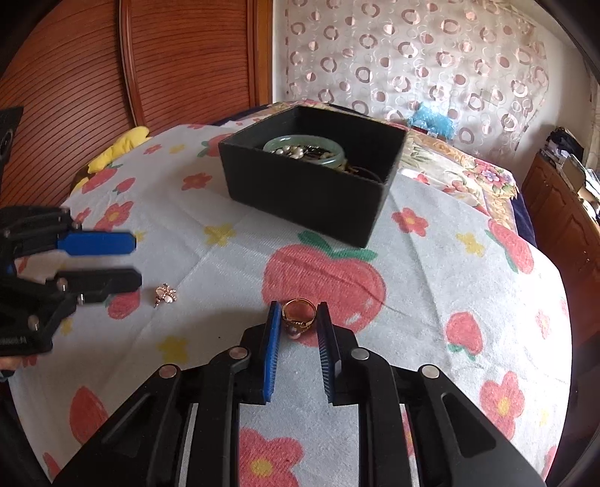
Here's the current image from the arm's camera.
Where along the depth axis is the spot at [361, 154], counting from the camera? Report lengths in m.
0.220 metres
Identify whichever of the spot at [360, 207] and the spot at [156, 229] lies farther from the camera.
The spot at [156, 229]
which of the spot at [435, 241] and the spot at [252, 381] does the camera see from farther away
The spot at [435, 241]
Does the spot at [261, 229] or the spot at [197, 368] sit farther from the camera?
The spot at [261, 229]
Give the 3D distance separating the spot at [252, 381] and the spot at [361, 154]. Report lengths in m.
0.226 metres
